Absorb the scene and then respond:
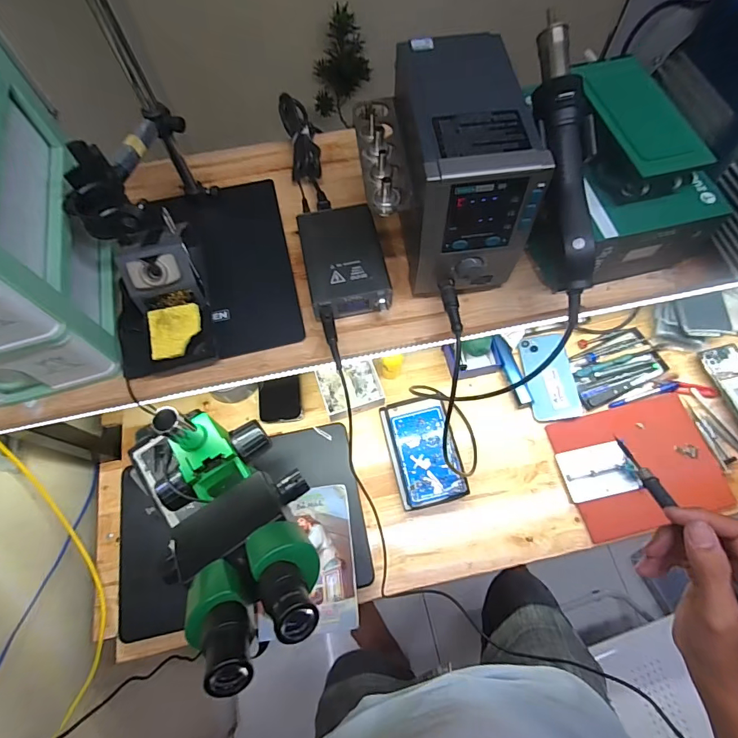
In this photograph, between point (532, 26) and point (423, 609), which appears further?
point (532, 26)

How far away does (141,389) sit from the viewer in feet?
1.459

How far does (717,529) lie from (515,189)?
0.306 meters

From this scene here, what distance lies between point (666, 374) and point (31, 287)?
0.897 metres

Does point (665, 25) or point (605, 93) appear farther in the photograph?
point (665, 25)

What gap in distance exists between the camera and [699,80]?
1.458 ft

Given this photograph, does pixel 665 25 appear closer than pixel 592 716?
No

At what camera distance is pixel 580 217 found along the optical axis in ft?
1.226

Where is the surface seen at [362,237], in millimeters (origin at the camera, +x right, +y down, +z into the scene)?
(-7, -148, 470)

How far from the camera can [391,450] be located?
27.71 inches

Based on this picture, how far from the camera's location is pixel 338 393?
74.6 cm

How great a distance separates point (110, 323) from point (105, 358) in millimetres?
52

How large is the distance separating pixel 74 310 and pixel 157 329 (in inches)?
2.84

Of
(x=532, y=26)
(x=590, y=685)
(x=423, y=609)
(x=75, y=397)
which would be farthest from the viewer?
(x=532, y=26)

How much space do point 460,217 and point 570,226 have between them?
0.317 feet

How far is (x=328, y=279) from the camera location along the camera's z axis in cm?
44.9

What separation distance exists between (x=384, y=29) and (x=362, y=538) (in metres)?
1.556

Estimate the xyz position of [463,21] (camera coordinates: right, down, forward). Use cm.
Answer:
(30.5, -111.6, 135.5)

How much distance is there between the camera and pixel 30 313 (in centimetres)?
33.9

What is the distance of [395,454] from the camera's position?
0.700 metres

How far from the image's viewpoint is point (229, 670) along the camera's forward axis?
0.312m

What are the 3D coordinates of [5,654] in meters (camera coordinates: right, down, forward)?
(-0.434, 0.341, 0.495)

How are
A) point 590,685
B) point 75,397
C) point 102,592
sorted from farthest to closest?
point 102,592 > point 590,685 > point 75,397
